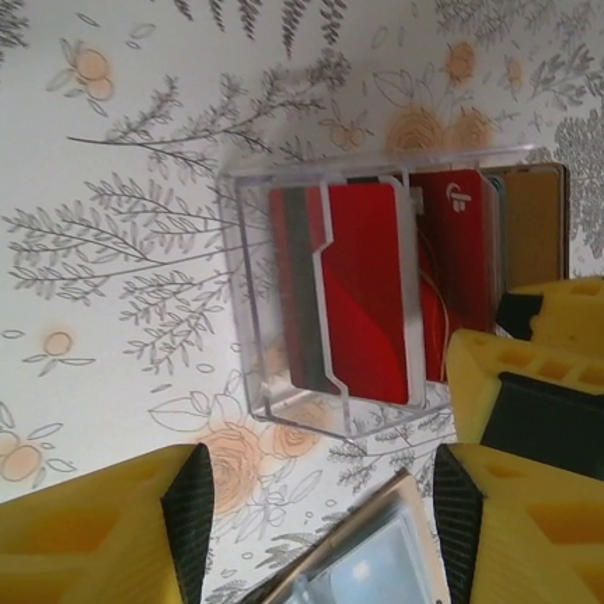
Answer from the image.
[INFO] lateral and vertical fingertip move to the card holder at (372, 566): 29 millimeters to the right, 193 millimeters down
[INFO] tool tip to the card holder at (372, 566) along axis: 119 millimeters
